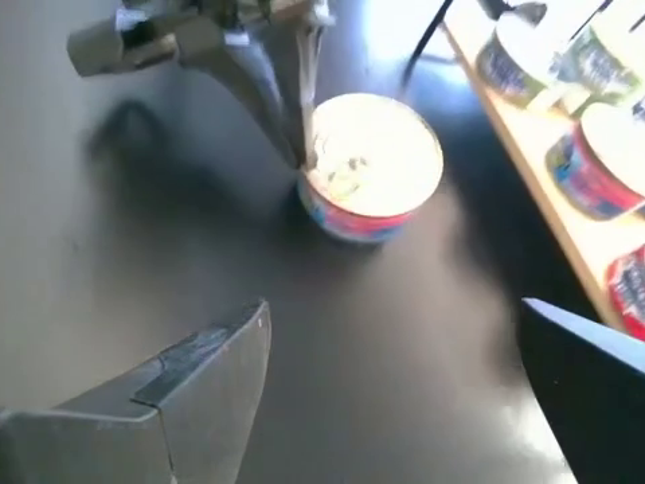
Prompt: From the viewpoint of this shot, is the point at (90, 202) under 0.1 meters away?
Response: nope

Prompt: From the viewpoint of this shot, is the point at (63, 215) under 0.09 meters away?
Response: nope

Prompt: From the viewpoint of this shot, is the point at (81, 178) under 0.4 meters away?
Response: yep

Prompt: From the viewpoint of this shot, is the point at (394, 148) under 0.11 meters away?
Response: nope

